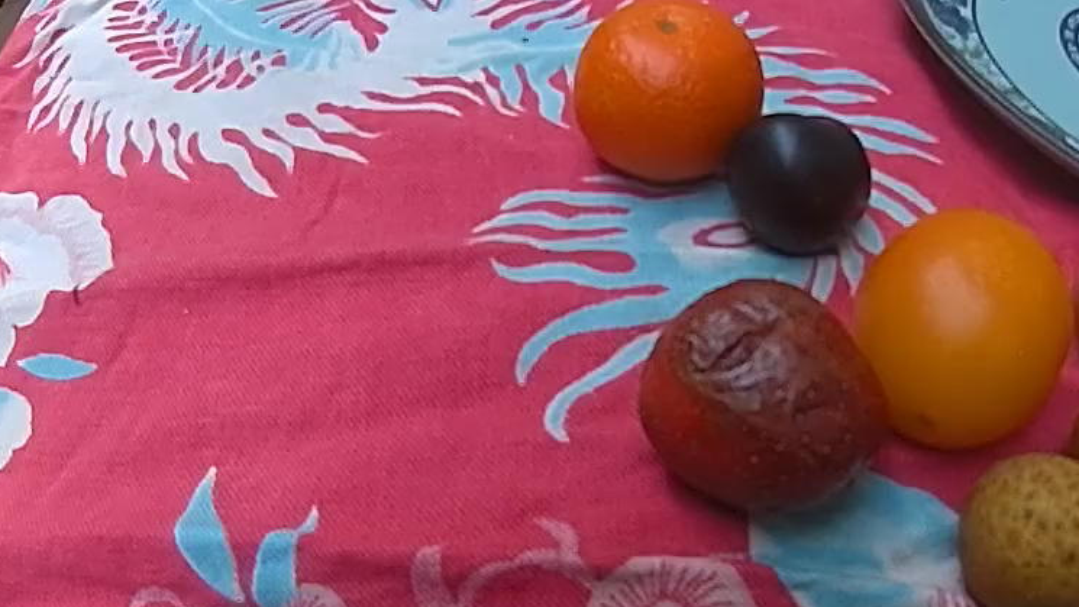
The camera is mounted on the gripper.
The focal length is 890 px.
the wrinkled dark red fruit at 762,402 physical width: 30 millimeters.
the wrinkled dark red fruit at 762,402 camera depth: 108 millimeters.
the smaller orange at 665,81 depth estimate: 142 millimeters.
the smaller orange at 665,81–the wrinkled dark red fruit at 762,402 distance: 63 millimeters.
